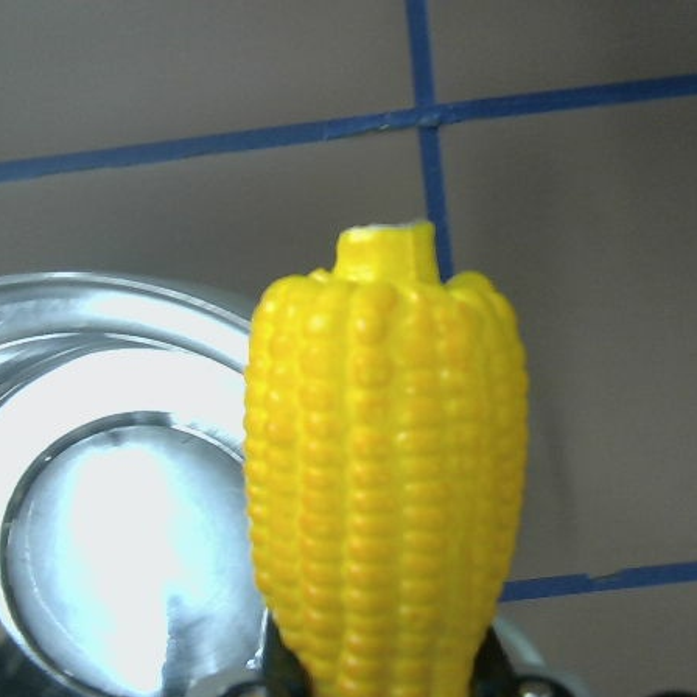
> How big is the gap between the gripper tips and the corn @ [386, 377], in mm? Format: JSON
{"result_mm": 71}
